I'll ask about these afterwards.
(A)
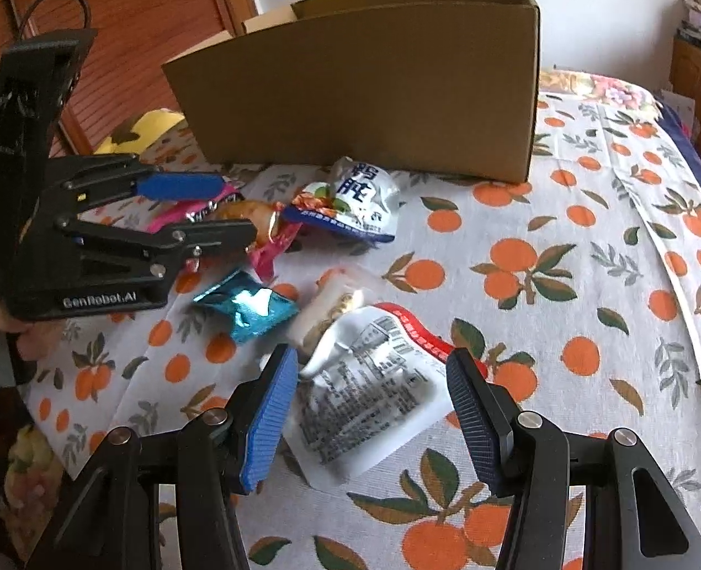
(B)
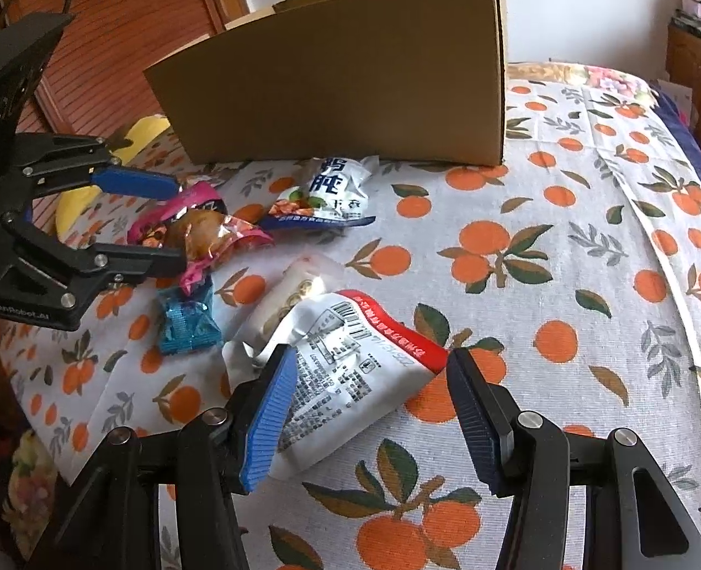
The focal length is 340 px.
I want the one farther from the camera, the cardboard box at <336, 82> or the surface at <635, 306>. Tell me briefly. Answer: That's the cardboard box at <336, 82>.
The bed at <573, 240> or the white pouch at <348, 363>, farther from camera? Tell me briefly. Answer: The more distant is the bed.
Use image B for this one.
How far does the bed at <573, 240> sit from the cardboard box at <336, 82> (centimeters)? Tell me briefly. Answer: Roughly 17.1 centimeters in a straight line.
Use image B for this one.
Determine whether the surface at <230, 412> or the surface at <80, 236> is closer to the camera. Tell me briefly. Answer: The closer one is the surface at <230, 412>.
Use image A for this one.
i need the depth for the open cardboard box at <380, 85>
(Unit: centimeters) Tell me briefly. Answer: 18.4 centimeters from the camera.
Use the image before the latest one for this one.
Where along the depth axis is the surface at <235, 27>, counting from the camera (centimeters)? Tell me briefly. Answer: It's about 90.5 centimeters away.
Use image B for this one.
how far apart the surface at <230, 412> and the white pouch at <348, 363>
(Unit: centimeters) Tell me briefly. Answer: Roughly 5.7 centimeters in a straight line.
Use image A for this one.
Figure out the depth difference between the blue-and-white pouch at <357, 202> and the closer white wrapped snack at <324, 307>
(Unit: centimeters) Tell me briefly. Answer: It's 3.8 centimeters deeper.
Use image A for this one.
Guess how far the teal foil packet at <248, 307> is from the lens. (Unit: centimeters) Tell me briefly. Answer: About 17.1 centimeters.
